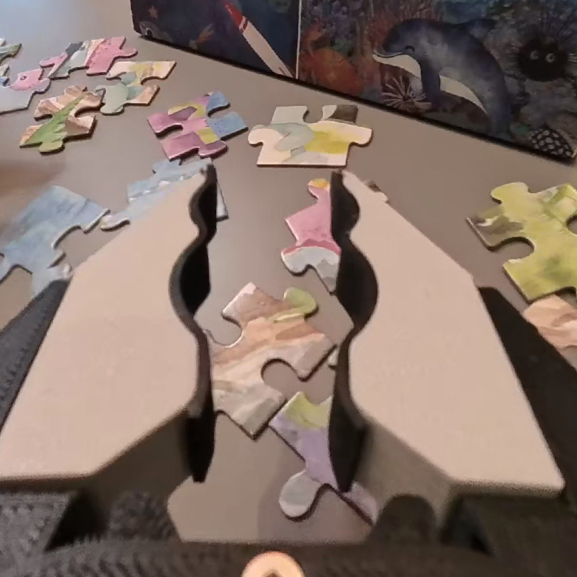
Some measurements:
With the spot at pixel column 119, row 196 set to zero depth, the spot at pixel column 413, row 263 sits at -6.7 inches.
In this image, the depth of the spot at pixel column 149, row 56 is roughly 13.6 inches.
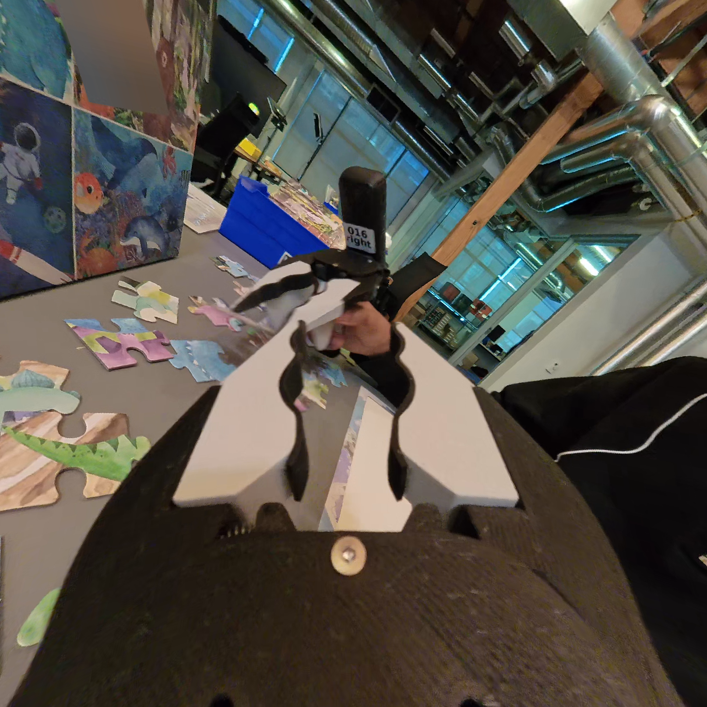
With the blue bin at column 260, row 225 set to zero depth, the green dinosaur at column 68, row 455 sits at -15.3 inches.
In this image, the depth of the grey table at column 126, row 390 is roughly 7.2 inches.
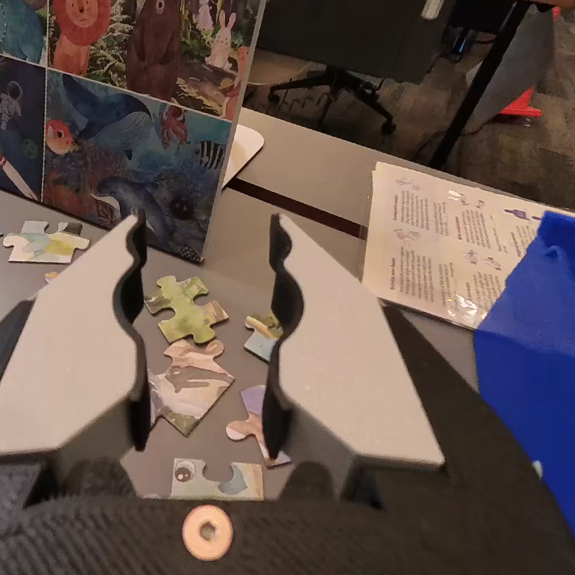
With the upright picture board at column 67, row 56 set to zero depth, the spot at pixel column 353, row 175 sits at 8.0 inches.
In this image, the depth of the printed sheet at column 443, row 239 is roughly 15.9 inches.
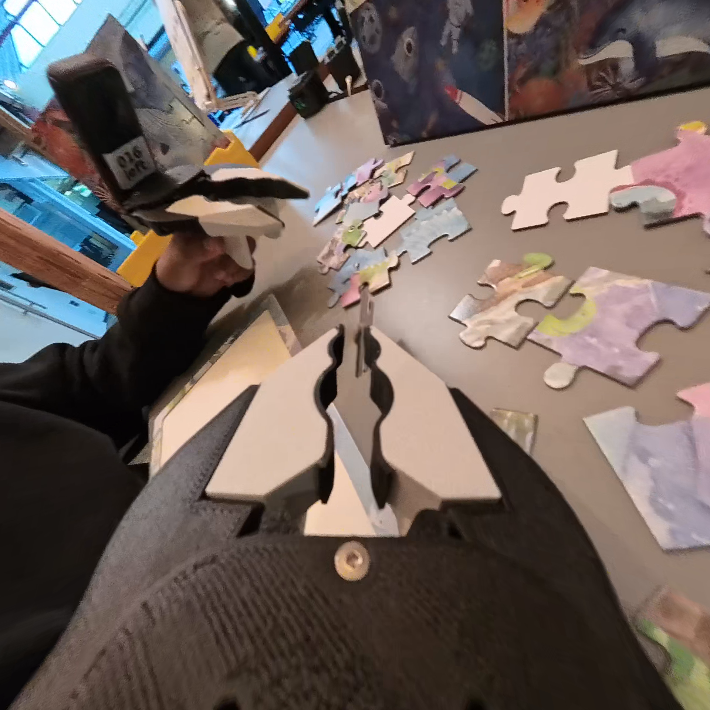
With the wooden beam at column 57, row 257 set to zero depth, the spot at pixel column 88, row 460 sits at -46.4 inches.
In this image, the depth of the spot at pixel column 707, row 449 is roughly 3.9 inches.
